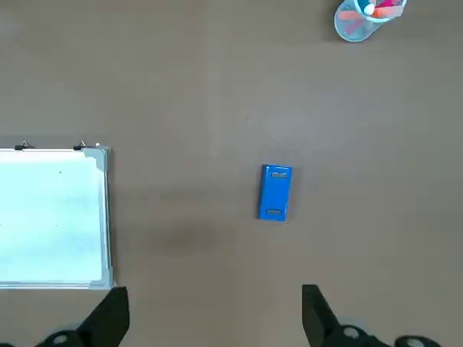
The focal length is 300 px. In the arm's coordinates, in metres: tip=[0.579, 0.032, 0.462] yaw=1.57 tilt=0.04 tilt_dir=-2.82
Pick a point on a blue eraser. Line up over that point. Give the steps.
Blue eraser: pixel (276, 175)
Spot straight below the gripper: (233, 192)
Error right in the picture ≈ 0.084 m
Error up in the picture ≈ 0.036 m
Picture right, in the arm's axes = (cos(yaw), sin(yaw)) = (cos(1.57), sin(1.57)) = (0.001, 1.000)
Picture up, in the arm's axes = (-sin(yaw), cos(yaw)) = (-1.000, 0.001)
Move = error right × picture right + error up × picture up = 0.084 × (0.001, 1.000) + 0.036 × (-1.000, 0.001) = (-0.036, 0.084) m
Target = tip + move = (0.579, 0.032) + (-0.036, 0.084) = (0.543, 0.116) m
Distance to move = √((-0.036)² + 0.084²) = 0.091 m
Lined up before the move (within 0.02 m)? 0.091 ≥ 0.02, so no
